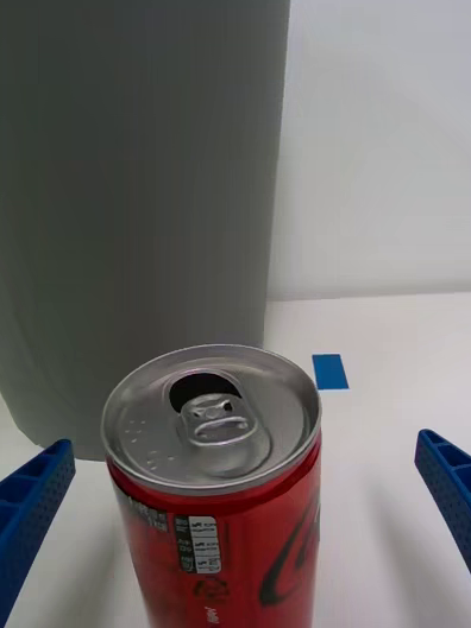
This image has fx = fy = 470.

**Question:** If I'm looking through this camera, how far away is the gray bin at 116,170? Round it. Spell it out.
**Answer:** Seventeen centimetres.

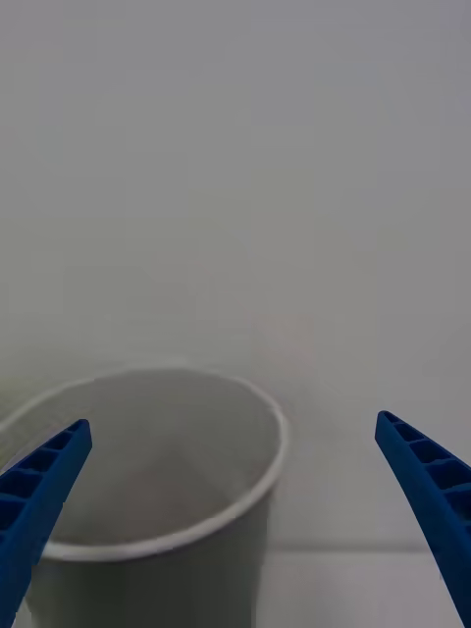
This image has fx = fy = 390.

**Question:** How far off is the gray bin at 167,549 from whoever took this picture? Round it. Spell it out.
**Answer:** Nineteen centimetres.

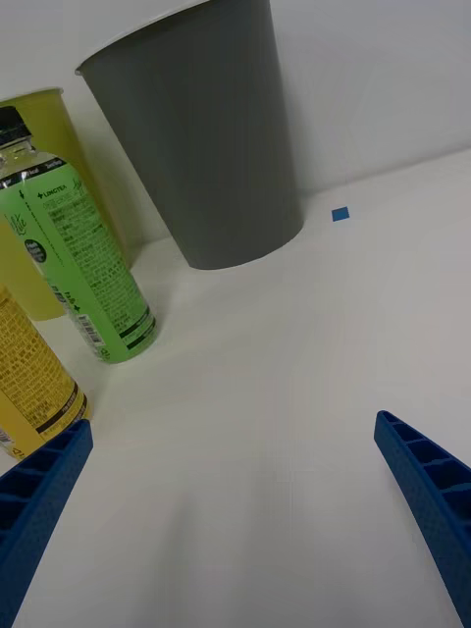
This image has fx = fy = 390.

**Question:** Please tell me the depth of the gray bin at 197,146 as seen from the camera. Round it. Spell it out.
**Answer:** Thirty-six centimetres.

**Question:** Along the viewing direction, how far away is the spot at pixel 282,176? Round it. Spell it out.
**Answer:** Forty-one centimetres.

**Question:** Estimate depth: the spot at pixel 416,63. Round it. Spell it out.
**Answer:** Forty-six centimetres.

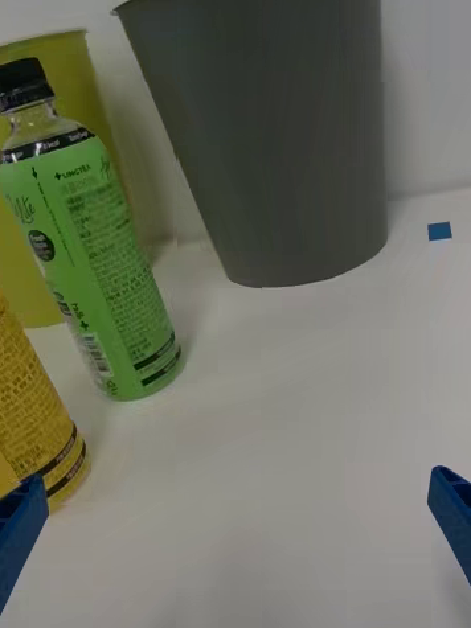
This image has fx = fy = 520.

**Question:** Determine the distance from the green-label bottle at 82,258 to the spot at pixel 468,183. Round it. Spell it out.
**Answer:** Forty-two centimetres.

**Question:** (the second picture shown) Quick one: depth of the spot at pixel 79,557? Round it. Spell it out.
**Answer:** Eighteen centimetres.

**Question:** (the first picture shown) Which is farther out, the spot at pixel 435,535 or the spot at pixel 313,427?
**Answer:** The spot at pixel 435,535.

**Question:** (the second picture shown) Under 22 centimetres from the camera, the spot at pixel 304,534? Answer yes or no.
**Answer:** No.

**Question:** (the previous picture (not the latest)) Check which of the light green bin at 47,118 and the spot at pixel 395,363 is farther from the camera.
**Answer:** The light green bin at 47,118.

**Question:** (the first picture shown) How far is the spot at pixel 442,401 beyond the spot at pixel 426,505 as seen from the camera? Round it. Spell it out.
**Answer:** Six centimetres.

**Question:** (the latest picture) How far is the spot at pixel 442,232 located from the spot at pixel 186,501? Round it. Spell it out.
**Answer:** Thirty-three centimetres.

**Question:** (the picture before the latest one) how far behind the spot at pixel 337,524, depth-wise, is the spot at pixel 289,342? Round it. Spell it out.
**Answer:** Twelve centimetres.

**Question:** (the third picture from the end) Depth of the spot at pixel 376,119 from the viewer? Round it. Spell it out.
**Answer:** Thirty-one centimetres.

